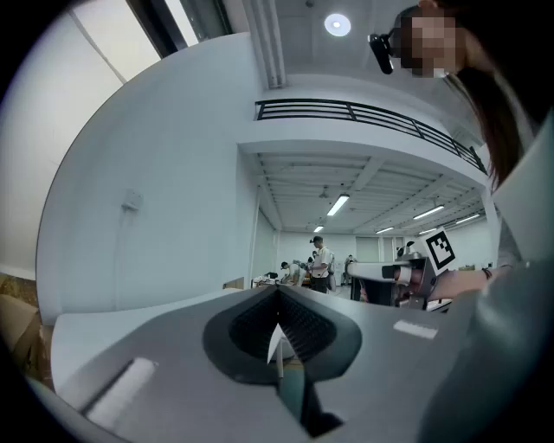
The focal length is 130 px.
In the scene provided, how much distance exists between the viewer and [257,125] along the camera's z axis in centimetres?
153.0

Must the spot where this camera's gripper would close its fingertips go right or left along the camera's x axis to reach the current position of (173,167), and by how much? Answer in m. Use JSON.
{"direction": "left", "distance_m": 0.646}

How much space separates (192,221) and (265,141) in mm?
1233

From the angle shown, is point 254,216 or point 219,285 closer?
point 219,285

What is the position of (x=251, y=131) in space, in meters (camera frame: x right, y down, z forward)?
(-0.335, -1.161, 1.505)

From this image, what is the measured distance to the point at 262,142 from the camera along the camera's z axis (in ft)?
4.800

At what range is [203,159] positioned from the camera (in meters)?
0.932

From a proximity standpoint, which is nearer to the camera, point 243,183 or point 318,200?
point 243,183

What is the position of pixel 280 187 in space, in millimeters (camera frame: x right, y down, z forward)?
(89, -768, 2983)

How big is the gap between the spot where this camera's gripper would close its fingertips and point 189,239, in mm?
969

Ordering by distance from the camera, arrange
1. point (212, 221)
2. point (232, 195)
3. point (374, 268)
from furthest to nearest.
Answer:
point (232, 195)
point (212, 221)
point (374, 268)

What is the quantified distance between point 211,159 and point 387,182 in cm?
326.2

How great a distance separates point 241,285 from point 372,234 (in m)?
6.469

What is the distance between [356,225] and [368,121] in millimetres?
4515

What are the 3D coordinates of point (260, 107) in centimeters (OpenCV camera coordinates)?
(-31.2, -207.9, 195.6)

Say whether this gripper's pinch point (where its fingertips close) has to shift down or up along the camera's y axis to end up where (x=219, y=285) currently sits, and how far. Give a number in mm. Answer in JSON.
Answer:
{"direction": "down", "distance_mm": 625}

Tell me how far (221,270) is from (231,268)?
255mm

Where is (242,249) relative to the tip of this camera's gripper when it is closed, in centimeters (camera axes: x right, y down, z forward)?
(-52.3, 39.1, 178.9)

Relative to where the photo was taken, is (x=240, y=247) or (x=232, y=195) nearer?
(x=232, y=195)

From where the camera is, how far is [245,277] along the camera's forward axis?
197.2cm

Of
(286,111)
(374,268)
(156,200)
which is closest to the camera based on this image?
(374,268)

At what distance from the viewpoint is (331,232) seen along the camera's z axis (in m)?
5.978

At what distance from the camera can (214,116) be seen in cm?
95.4

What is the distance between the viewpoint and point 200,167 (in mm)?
905

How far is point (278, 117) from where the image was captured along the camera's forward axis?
5.726 ft

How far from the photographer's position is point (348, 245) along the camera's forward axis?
5.722 m

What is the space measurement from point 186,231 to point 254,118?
2252mm
